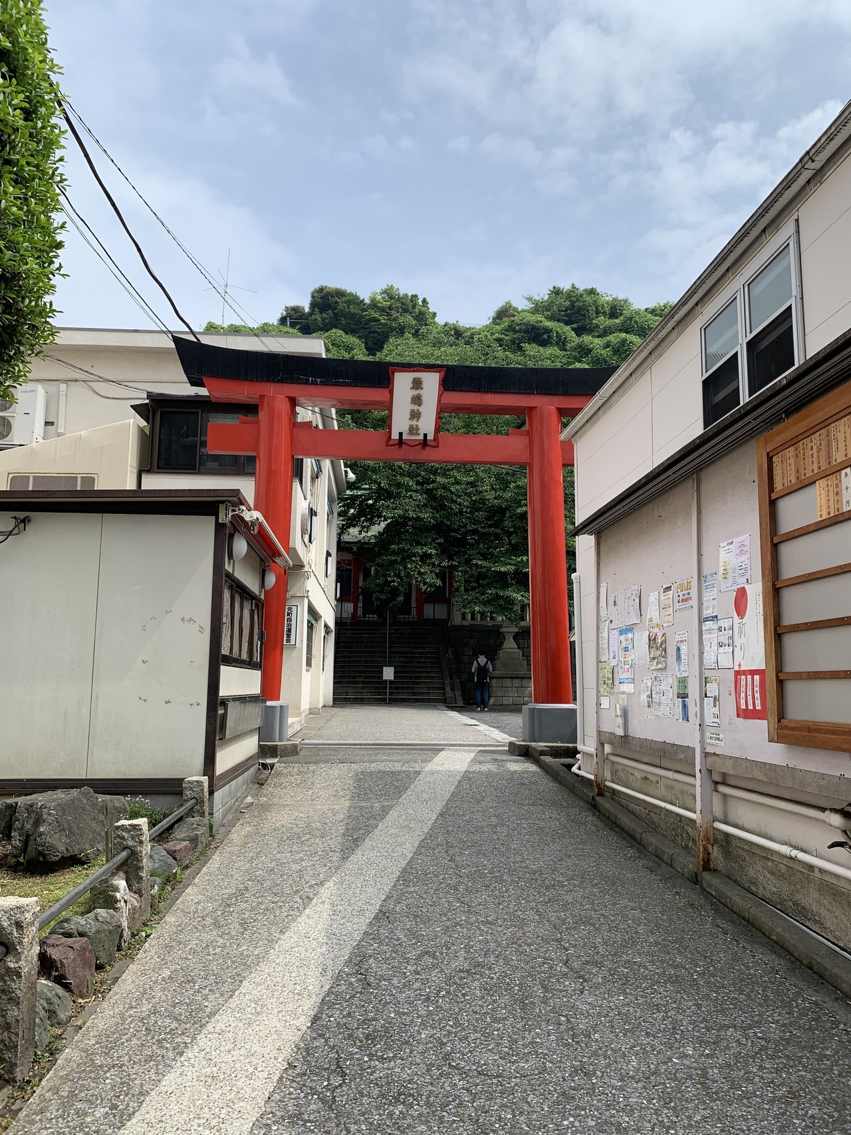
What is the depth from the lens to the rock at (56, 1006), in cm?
355.7
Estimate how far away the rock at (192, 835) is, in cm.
655.1
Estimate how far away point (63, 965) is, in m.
3.87
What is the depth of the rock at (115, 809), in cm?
637.5
